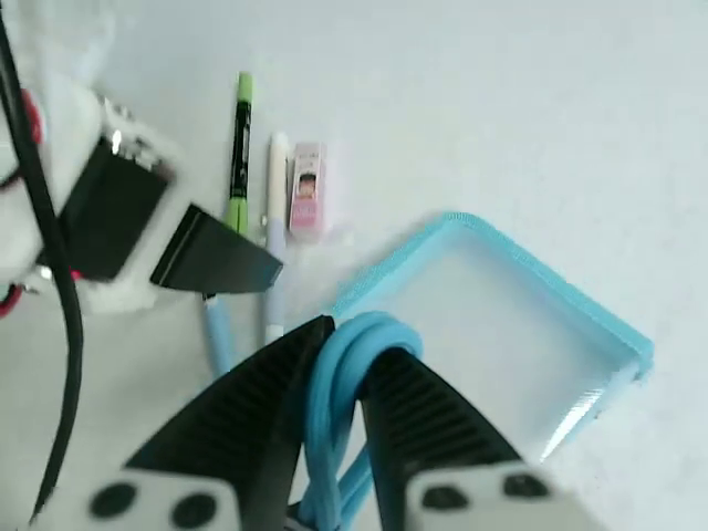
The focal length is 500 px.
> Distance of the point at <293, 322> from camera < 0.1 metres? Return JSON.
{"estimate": false}
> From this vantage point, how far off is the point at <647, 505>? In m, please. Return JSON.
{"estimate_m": 0.239}
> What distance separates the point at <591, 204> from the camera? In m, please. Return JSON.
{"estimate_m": 0.307}
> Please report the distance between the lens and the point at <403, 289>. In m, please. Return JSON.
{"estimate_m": 0.306}
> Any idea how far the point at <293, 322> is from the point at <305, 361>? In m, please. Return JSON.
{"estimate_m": 0.191}
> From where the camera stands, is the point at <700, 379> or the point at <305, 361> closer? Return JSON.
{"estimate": "point at <305, 361>"}
